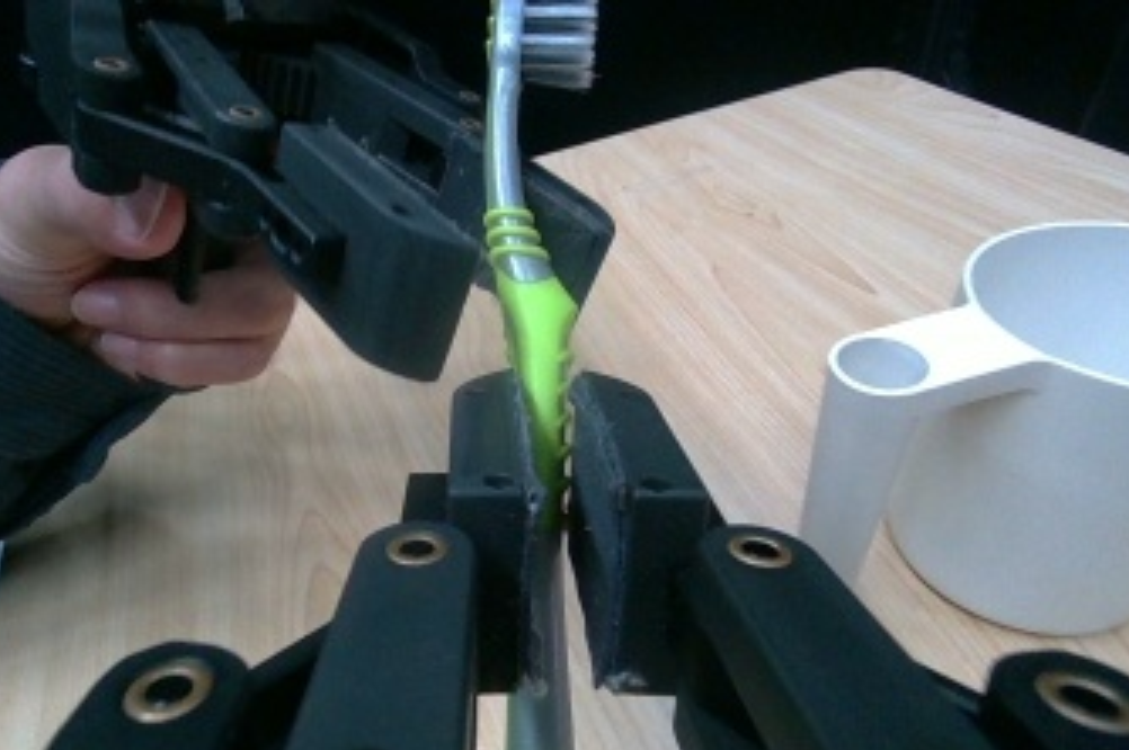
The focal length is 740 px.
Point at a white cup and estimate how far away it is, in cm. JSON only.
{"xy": [1002, 423], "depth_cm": 17.9}
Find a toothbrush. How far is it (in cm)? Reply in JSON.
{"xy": [539, 734], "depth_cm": 8.0}
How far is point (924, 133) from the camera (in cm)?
45.7
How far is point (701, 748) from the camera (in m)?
0.069
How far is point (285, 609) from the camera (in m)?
0.261
